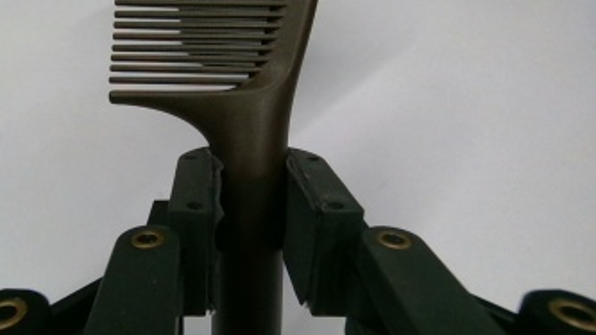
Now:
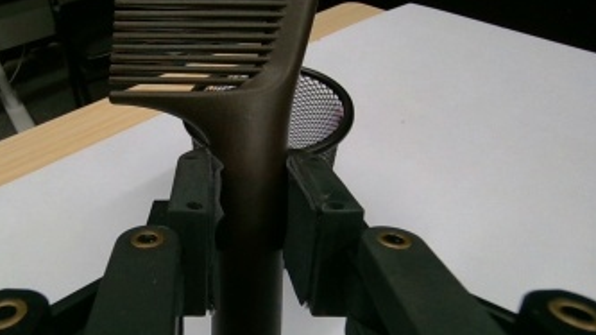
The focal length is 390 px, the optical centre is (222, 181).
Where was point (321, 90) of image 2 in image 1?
out of view
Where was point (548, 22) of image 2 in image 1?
out of view
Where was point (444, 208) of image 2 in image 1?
[433, 11]
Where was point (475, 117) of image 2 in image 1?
out of view
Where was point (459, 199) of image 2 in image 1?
[449, 3]
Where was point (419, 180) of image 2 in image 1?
out of view
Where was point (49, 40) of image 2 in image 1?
out of view
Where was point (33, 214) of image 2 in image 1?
out of view
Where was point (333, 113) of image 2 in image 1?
out of view
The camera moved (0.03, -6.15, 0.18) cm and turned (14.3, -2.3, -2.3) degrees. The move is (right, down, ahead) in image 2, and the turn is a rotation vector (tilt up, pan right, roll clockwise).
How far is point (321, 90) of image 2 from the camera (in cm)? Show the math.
Match in image 1: out of view, so can't triangulate
Estimated depth ≈ 22.6 cm
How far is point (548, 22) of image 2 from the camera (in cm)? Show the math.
Match in image 1: out of view, so can't triangulate
Estimated depth ≈ 92.7 cm
